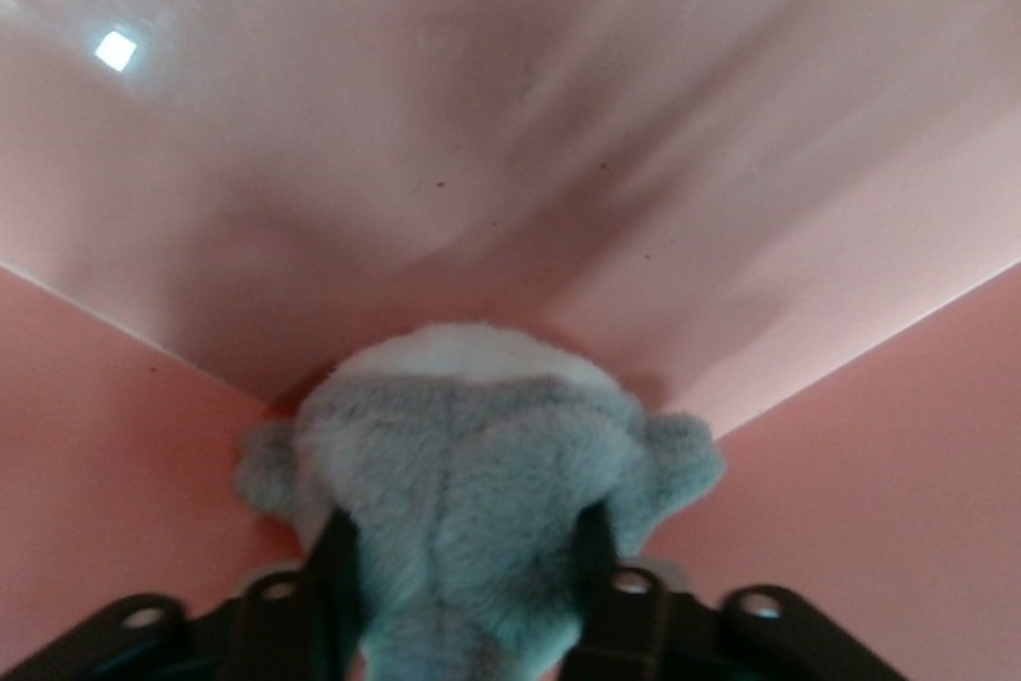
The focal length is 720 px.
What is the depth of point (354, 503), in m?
0.137
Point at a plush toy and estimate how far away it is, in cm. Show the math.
Position in the image: (464, 441)
Edge pixels: (324, 383), (574, 595)
Size in pixels = √((574 - 324)² + (595 - 383)²) = 328 px
Physical size ≈ 6.7 cm
Distance = focal length · physical size / size in pixels = 720 · 6.7 / 328 = 14.7 cm
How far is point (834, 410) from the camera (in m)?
0.209
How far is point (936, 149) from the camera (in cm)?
16.7
